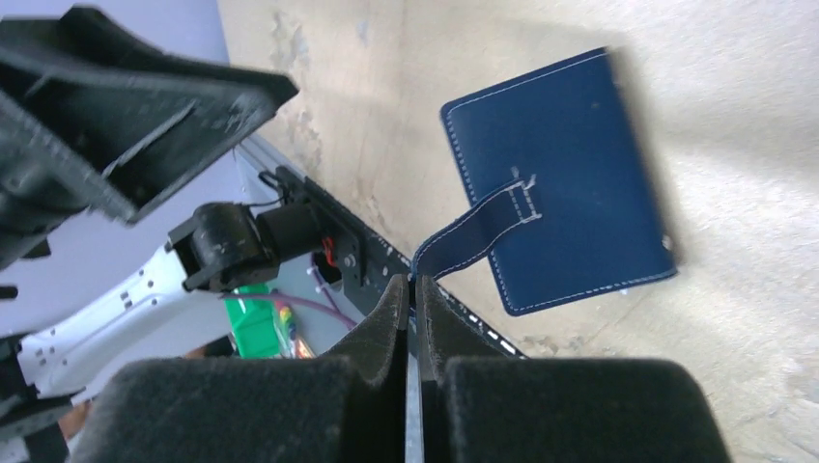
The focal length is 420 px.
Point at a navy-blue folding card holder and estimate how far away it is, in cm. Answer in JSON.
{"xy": [561, 221], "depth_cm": 19.2}
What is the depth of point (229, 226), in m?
0.41
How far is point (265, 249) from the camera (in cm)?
43.1
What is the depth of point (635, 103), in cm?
18.0
